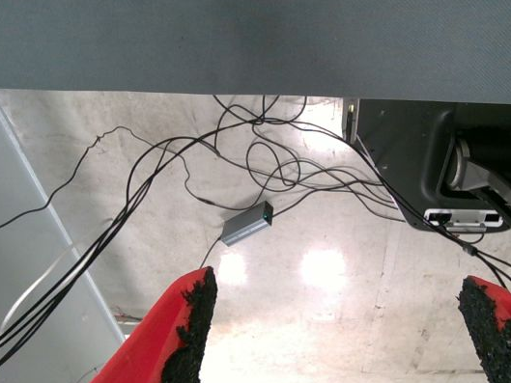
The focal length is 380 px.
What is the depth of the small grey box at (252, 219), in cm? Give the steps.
Actual span ≈ 22.1 cm
Edge pixels: (220, 236), (273, 210)
Span in pixels = √((273 - 220)² + (236 - 210)²) = 59 px
Depth = focal length · actual span / span in pixels = 380 · 22.1 / 59 = 142.3 cm
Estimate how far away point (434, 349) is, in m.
2.081
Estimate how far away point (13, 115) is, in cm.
120.7
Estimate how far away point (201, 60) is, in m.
0.187
